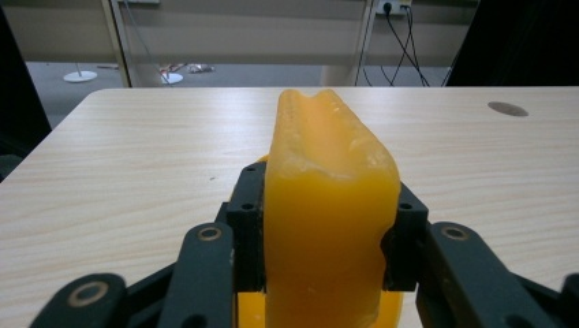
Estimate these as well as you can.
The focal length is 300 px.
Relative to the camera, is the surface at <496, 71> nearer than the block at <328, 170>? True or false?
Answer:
False
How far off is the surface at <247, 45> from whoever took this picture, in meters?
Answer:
Approximately 1.486 meters
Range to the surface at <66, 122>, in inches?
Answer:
Approximately 11.9 inches
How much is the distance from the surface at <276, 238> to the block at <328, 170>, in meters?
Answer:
Approximately 0.020 meters
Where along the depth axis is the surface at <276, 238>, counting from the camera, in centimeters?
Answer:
Approximately 7.1 centimeters
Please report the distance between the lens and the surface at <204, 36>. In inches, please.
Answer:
Approximately 55.7 inches
